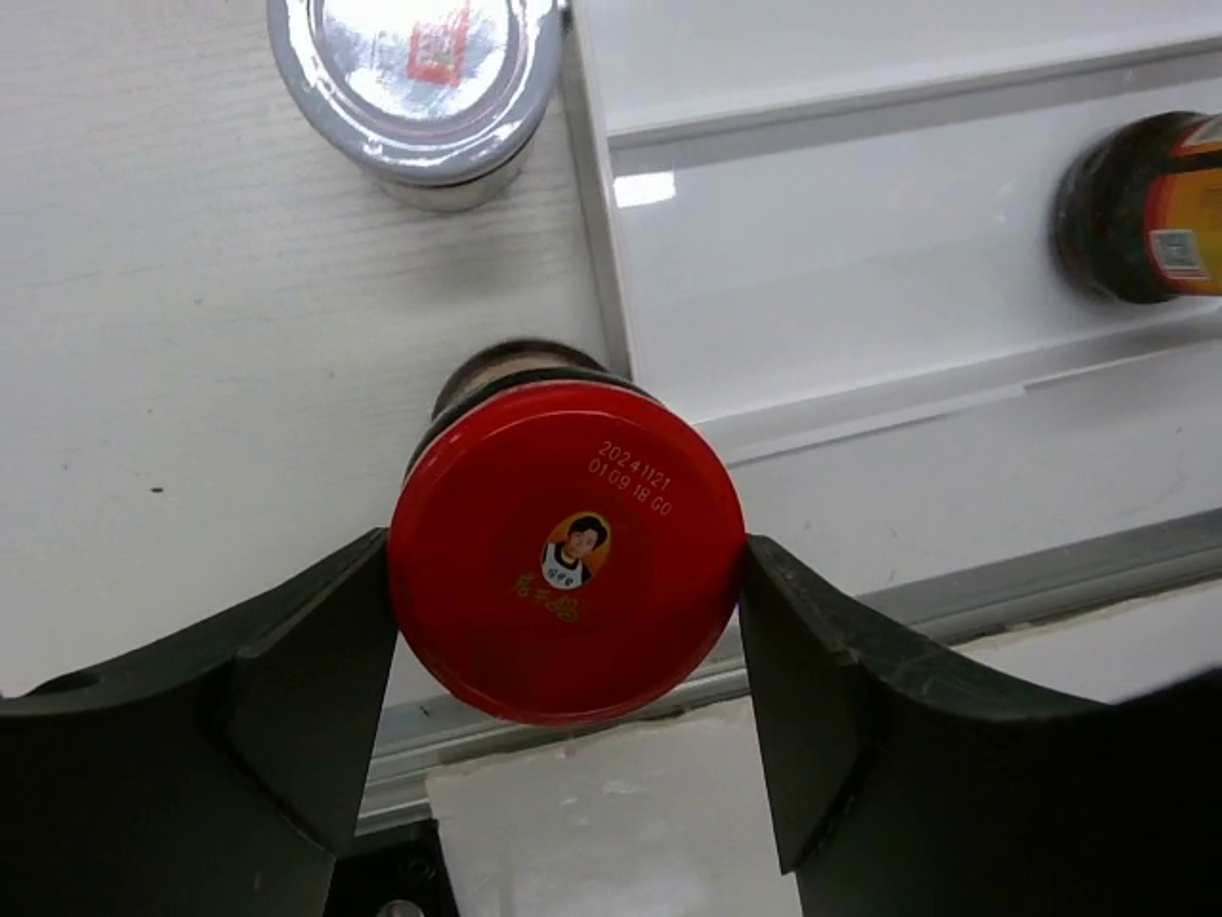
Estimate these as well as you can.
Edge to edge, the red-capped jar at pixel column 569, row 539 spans 0.06 meters.
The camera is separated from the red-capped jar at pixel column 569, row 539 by 0.13 meters.
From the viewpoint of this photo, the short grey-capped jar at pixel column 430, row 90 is 0.16 meters away.
